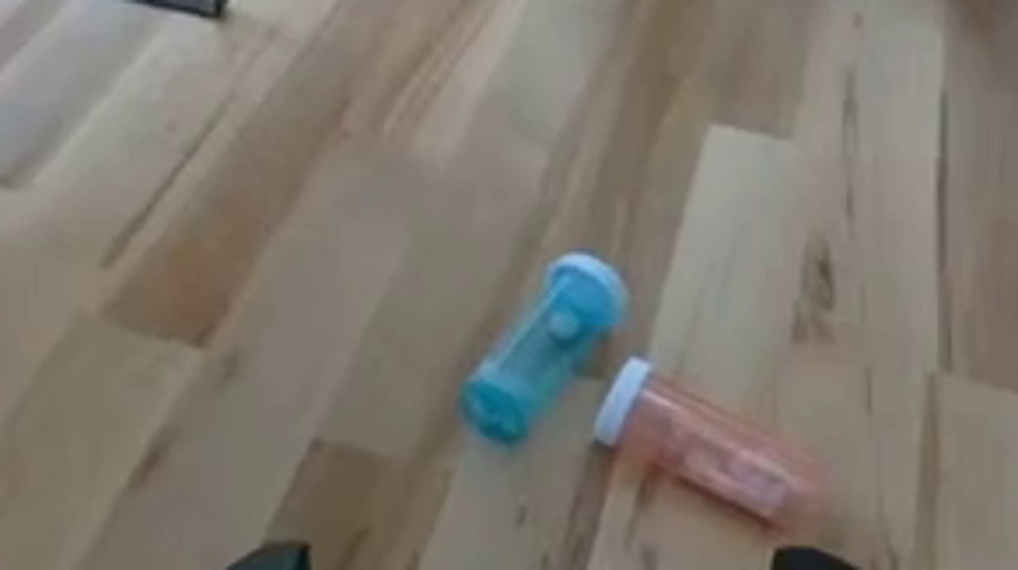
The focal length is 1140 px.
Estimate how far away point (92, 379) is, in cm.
34.5
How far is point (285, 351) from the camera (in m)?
0.356
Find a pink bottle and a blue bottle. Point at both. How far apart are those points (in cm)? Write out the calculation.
Pink bottle: pixel (655, 424), depth: about 32.7 cm
Blue bottle: pixel (571, 312), depth: about 35.3 cm
Gap in the image plane: about 4.1 cm
Depth gap = 35.3 - 32.7 = 2.6 cm
Total distance = sqrt(gap in the image plane^2 + depth gap^2) = sqrt(4.1^2 + 2.6^2) = 4.9 cm
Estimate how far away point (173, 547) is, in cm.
31.0
